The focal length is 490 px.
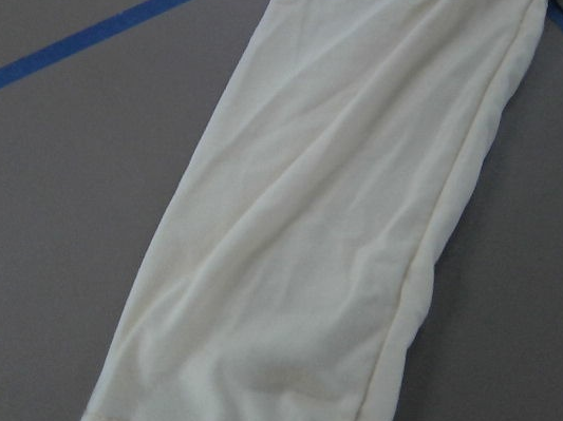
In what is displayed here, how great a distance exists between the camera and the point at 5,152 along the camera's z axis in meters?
0.20

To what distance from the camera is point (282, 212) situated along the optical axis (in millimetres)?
187

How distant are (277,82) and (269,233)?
0.216ft

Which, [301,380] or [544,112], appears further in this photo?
[544,112]

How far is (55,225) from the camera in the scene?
0.626 ft

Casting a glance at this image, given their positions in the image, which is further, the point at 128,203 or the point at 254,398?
the point at 128,203

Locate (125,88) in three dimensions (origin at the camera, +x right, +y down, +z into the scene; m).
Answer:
(-0.067, -0.052, 0.209)

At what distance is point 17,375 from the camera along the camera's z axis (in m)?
0.17

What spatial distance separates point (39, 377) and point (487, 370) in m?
0.16

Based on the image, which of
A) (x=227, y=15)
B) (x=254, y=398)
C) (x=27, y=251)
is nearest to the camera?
(x=254, y=398)

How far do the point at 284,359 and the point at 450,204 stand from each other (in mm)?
83

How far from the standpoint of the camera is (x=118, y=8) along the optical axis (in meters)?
0.22

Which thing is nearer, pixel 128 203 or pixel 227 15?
pixel 128 203

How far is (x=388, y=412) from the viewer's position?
6.43 inches

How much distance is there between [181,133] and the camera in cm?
20.1

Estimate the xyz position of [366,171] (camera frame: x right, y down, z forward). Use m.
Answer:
(0.033, -0.015, 0.191)

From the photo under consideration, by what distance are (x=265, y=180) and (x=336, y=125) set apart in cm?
3.7

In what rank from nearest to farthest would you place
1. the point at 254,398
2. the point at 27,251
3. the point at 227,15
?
the point at 254,398
the point at 27,251
the point at 227,15

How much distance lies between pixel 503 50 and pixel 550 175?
0.183ft

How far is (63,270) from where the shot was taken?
185mm

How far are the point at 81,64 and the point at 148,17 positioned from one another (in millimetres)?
37

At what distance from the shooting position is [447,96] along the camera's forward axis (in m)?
0.20

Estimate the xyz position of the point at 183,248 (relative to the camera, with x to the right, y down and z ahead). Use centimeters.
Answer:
(-3.7, 1.4, 18.4)
